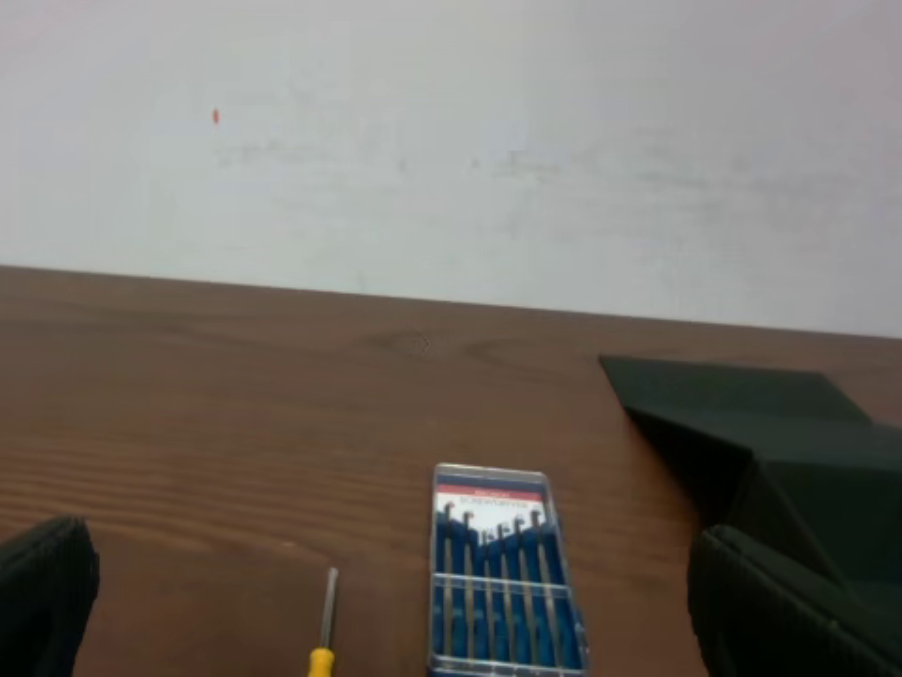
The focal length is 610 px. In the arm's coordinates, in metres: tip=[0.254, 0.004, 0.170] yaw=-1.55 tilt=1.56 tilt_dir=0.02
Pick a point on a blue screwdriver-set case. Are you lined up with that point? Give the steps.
Blue screwdriver-set case: at (506, 621)
Going straight down, the gripper lands: below the image
Gap right in the image ≈ 0.063 m
Gap up in the image ≈ 0.122 m
Image right, in the arm's axes = (cos(yaw), sin(yaw)) = (cos(-1.55), sin(-1.55)) = (0.021, -1.000)
Image up, in the arm's axes = (-sin(yaw), cos(yaw)) = (1.000, 0.021)
Move = gap right × image right + gap up × image up = 0.063 × (0.021, -1.000) + 0.122 × (1.000, 0.021) = (0.123, -0.060) m
Goal = tip + move = (0.254, 0.004) + (0.123, -0.060) = (0.377, -0.056) m
Length of the move = √(0.123² + (-0.060)²) = 0.137 m
Lined up (within 0.02 m)? 0.137 ≥ 0.02, so no
